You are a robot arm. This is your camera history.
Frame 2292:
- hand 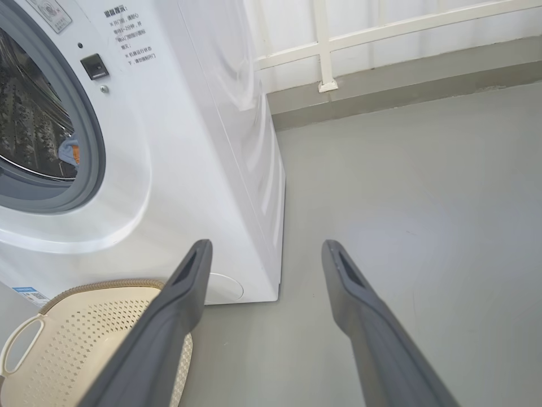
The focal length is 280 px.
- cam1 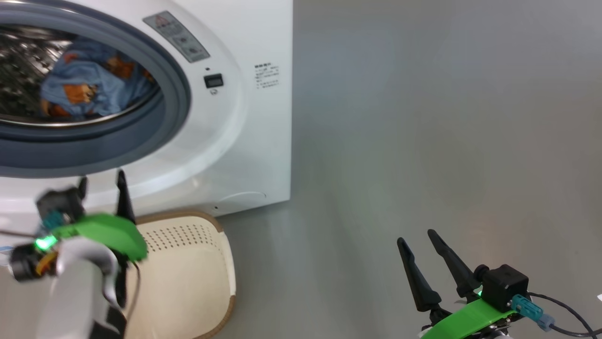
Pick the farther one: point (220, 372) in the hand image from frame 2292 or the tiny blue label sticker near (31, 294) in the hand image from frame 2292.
The tiny blue label sticker near (31, 294) in the hand image from frame 2292.
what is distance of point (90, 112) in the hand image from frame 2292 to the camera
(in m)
Approx. 0.291m.
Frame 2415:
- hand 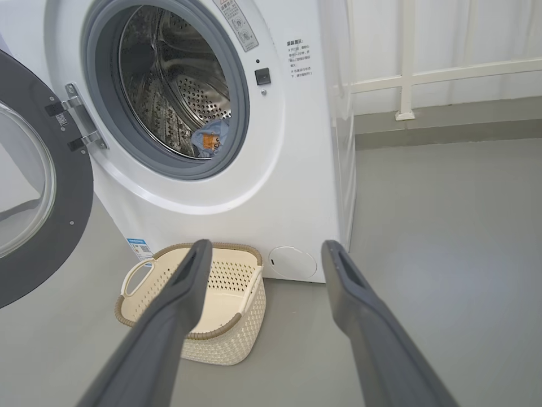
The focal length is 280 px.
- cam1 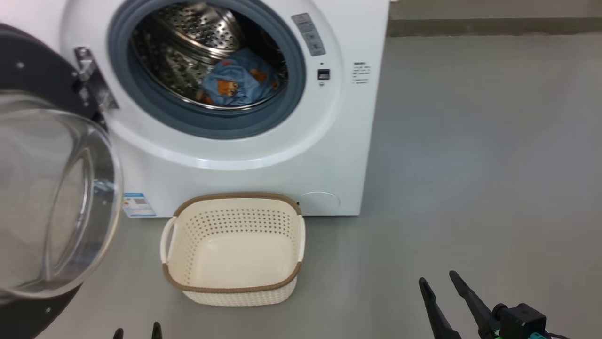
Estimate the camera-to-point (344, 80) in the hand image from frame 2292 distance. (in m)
Approx. 0.948m.
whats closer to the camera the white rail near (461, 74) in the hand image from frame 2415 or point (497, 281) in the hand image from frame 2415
Point (497, 281) in the hand image from frame 2415.
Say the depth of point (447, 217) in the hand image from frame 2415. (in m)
Approx. 0.680m.
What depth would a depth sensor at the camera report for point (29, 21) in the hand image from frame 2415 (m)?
Approx. 0.407m.
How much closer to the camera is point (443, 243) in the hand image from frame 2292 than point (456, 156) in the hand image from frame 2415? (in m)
0.416m.
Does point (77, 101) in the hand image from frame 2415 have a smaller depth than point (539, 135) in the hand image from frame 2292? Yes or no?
Yes.
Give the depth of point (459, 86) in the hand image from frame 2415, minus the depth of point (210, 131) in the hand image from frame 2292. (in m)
0.667m.
